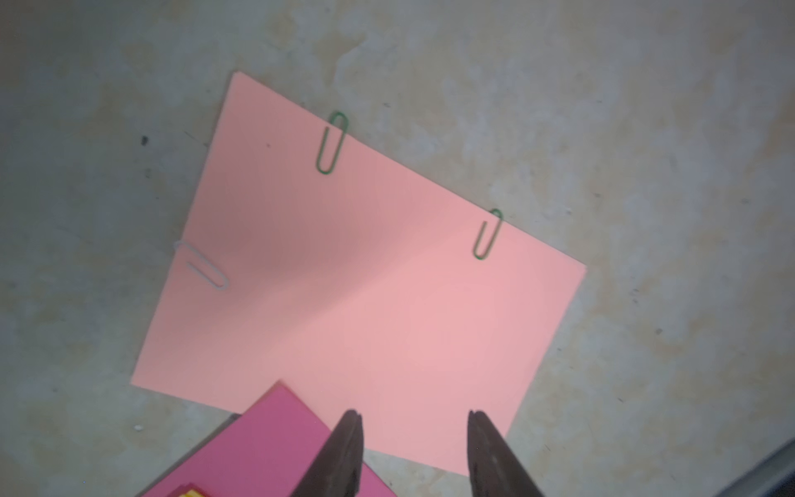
**Question:** With depth held fixed, what translation aligns the gripper with the green clip at x=338, y=112? Answer in cm. Return JSON. Positive means right and up.
**Answer:** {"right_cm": -3.3, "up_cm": 8.8}

**Question:** With depth held fixed, what translation aligns the gripper with the silver paperclip at x=180, y=242? Answer in cm. Return JSON. Positive means right and up.
**Answer:** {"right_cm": -10.5, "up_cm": 3.8}

**Question:** Tool tip moves 2cm along its heading. Still short of the silver paperclip at x=180, y=242 afterwards? Return JSON.
**Answer:** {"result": true}

**Question:** Tell me how much farther the gripper must advance to line up with the green clip at x=338, y=112. Answer in cm. Return JSON.
**Answer:** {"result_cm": 8.4}

